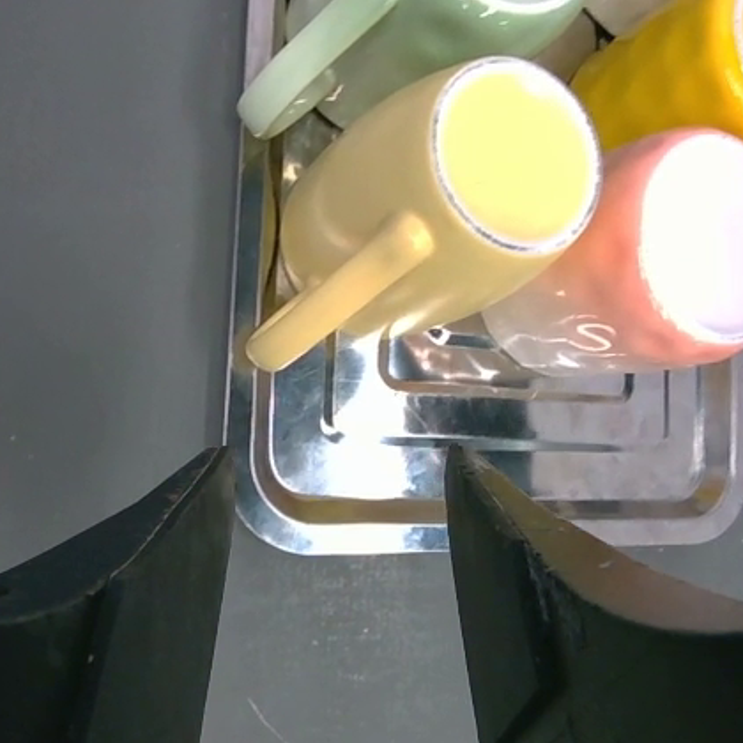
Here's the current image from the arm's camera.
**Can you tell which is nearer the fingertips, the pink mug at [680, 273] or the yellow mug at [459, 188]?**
the yellow mug

